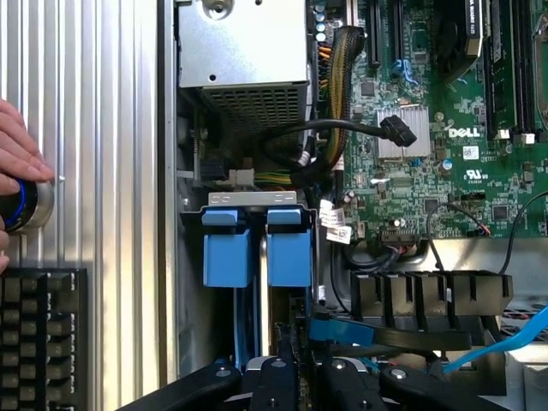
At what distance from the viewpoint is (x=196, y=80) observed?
163mm

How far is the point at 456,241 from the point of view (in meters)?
0.306

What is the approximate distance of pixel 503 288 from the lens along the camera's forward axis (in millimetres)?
219

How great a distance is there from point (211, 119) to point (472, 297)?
202 mm

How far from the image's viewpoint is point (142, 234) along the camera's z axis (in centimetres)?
33.8

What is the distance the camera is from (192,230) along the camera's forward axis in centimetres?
17.8

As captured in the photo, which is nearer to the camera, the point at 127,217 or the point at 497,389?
the point at 497,389

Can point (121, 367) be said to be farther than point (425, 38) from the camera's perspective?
Yes

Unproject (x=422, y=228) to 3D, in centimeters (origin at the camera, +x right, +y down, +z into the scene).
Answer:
(13.1, 1.7, 29.6)

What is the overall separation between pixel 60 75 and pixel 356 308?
14.61 inches

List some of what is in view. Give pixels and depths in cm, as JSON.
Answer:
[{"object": "keyboard", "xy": [43, 335], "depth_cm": 30.3}]

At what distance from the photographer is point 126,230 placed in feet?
1.114

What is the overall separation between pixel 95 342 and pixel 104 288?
0.053 metres

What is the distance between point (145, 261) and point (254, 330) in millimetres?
196

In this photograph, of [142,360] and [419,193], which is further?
[142,360]

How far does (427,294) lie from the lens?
0.221 m

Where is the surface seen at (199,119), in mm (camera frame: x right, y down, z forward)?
(-41, -51, 189)

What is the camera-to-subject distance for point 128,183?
1.121 feet
